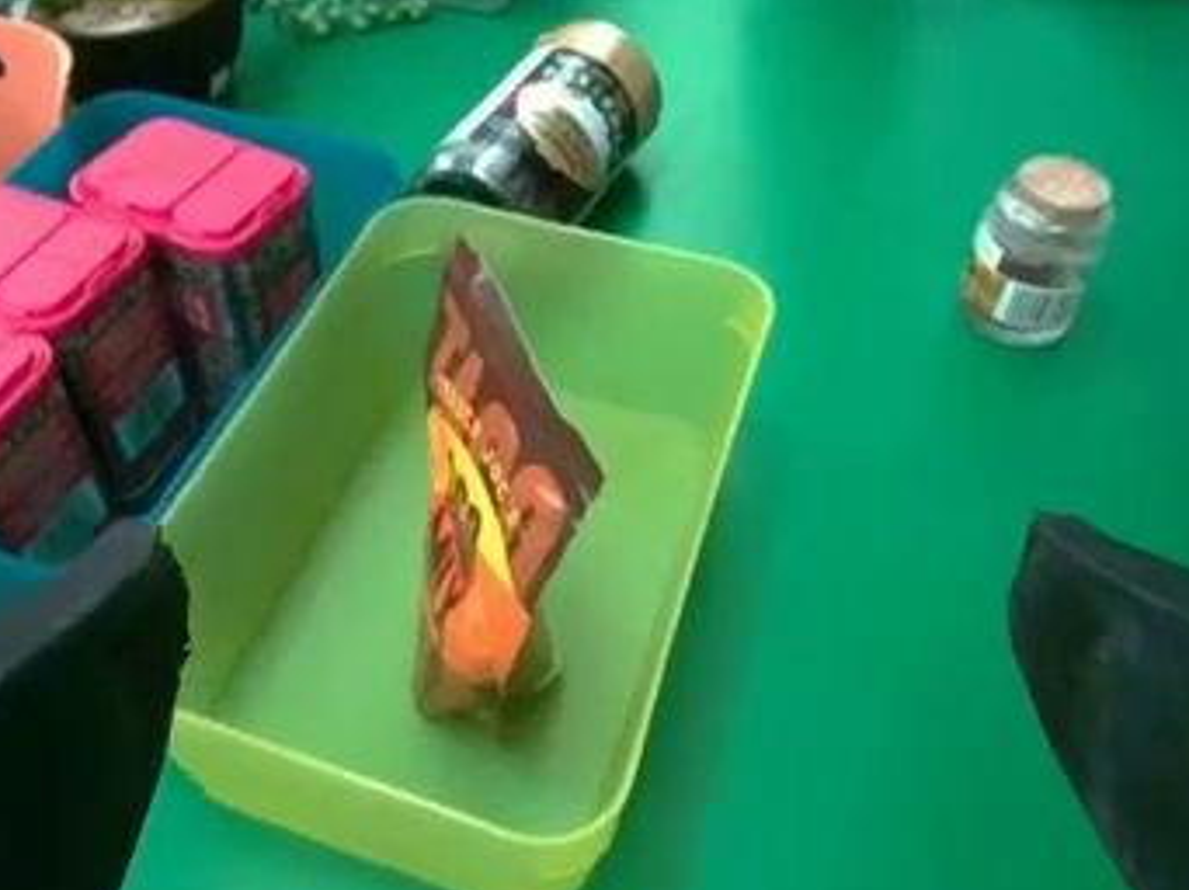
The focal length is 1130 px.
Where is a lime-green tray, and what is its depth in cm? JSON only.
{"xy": [279, 630], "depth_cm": 32.8}
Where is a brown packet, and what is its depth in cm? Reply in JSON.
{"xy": [519, 478], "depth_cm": 23.3}
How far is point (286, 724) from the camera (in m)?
0.31
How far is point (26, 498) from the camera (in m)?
0.30
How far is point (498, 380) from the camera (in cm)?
23.6
